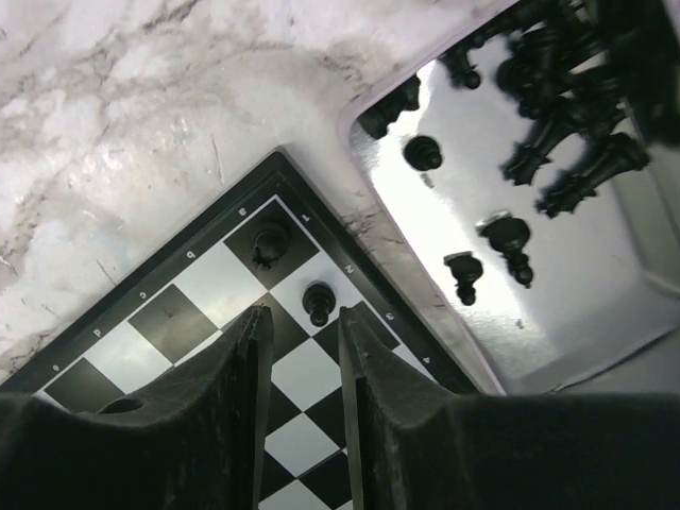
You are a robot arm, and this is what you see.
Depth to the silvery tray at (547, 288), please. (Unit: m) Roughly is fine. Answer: Roughly 0.24 metres.
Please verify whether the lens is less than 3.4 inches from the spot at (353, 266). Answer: No.
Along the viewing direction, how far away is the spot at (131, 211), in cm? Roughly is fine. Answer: Roughly 22 centimetres.
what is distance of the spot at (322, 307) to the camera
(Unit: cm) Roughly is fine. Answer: Roughly 22 centimetres.
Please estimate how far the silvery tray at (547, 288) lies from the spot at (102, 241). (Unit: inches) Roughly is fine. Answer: Roughly 9 inches.
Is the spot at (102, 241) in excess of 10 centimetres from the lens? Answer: Yes.
